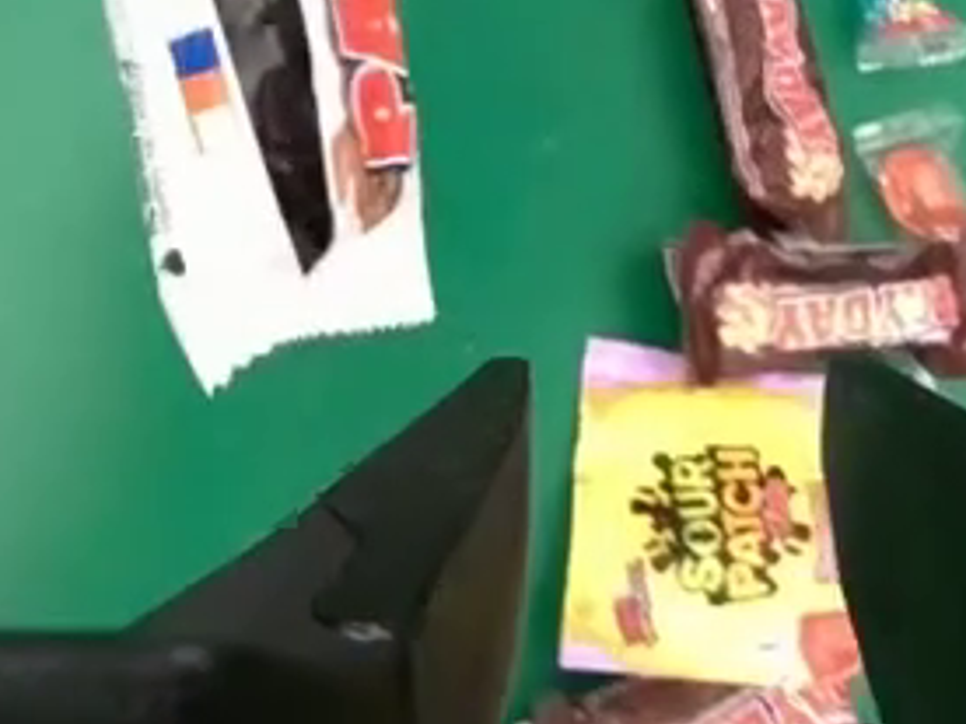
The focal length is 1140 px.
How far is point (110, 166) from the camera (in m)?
0.262
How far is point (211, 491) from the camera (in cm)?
25.1
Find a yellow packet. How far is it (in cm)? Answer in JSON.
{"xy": [705, 603], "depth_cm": 26.1}
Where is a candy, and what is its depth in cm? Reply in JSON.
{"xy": [782, 138], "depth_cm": 30.8}
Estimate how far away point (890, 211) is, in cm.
33.6
